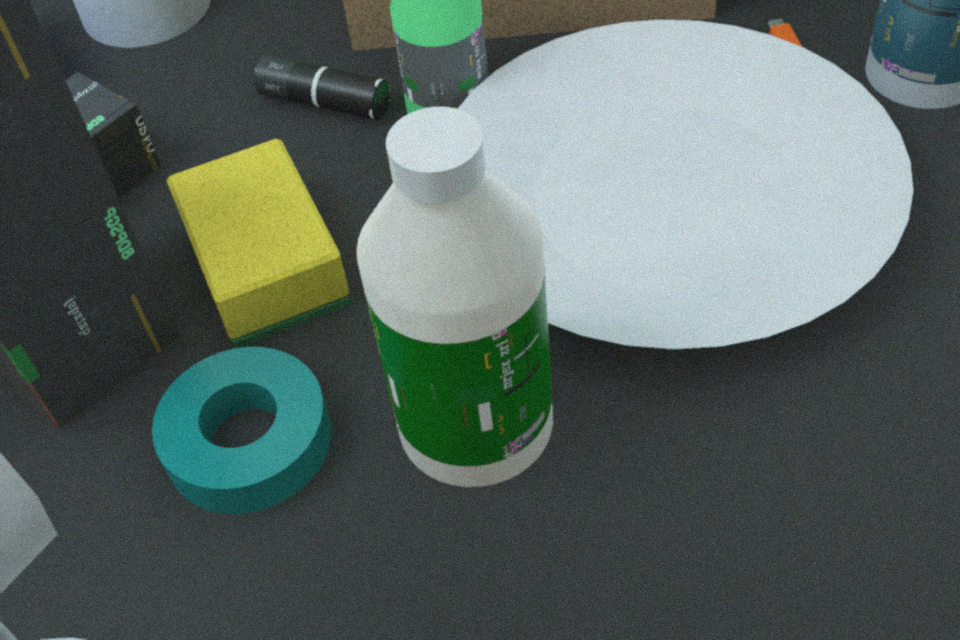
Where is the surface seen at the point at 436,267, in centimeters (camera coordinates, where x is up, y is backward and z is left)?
(1.7, -36.7, 1.4)

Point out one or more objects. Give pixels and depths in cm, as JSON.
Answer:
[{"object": "bottle", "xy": [458, 305], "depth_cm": 37.1}, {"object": "battery", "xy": [322, 87], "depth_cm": 59.2}]

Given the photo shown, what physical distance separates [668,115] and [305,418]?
247mm

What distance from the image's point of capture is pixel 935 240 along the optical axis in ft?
1.69

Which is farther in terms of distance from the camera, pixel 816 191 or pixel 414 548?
pixel 816 191

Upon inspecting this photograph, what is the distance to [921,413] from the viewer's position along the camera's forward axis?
0.46 meters

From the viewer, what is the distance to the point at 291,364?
0.48 m

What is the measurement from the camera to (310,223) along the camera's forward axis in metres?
0.51

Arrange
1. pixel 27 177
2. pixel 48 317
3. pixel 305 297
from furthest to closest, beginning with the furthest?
pixel 305 297, pixel 48 317, pixel 27 177

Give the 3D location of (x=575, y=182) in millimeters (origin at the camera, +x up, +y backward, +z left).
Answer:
(66, -553, -46)

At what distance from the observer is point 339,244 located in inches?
21.45

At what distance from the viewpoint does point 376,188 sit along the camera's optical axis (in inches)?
22.33

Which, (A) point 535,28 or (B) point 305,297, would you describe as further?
(A) point 535,28

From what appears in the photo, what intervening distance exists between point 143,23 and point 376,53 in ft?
0.44

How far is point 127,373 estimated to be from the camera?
502 mm

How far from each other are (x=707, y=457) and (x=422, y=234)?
162mm

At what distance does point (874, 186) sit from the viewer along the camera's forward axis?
517 mm

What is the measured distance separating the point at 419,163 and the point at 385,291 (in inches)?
1.93
